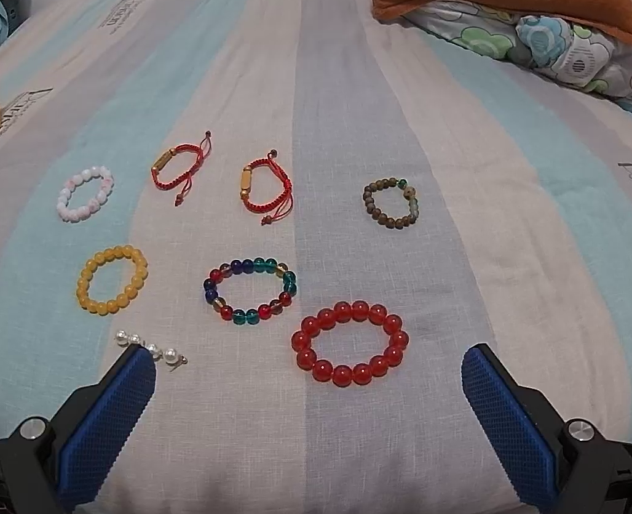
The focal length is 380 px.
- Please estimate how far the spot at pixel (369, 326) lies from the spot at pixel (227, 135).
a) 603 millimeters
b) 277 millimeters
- b
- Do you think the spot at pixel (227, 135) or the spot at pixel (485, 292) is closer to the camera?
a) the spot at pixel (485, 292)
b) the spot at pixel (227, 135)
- a
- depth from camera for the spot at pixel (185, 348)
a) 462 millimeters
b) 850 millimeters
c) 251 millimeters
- c
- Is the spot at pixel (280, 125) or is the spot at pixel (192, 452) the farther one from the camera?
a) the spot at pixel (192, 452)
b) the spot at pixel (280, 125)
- b
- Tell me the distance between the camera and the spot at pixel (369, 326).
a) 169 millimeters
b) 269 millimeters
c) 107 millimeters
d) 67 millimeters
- b
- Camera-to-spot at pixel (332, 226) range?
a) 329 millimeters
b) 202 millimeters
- a
